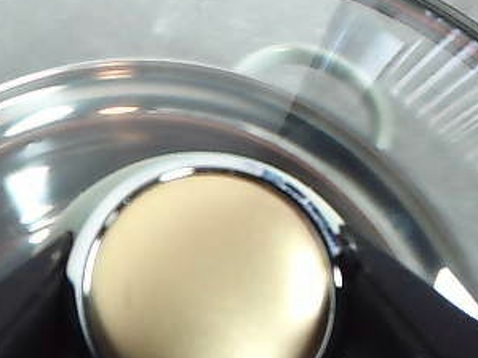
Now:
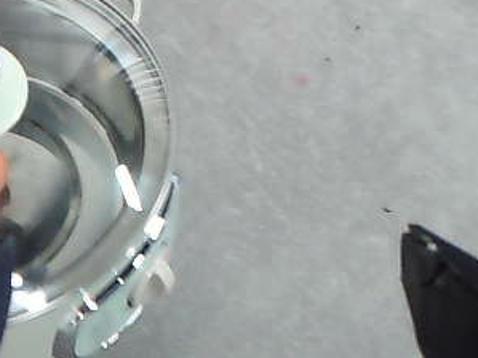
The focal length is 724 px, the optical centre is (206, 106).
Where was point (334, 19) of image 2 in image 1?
out of view
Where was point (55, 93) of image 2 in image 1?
hidden
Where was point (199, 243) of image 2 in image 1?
out of view
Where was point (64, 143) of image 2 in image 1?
hidden
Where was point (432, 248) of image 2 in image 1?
on the gripper
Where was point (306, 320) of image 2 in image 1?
out of view
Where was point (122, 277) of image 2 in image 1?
out of view
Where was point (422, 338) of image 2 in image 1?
on the gripper
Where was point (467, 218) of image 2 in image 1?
out of view
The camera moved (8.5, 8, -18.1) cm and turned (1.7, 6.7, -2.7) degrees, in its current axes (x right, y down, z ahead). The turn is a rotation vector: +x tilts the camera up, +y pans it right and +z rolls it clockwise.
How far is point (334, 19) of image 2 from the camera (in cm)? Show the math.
Same point in image 1: out of view, so can't triangulate
Depth ≈ 67.7 cm
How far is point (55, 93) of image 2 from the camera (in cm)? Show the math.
Same point in image 1: hidden, so can't triangulate
Depth ≈ 51.7 cm
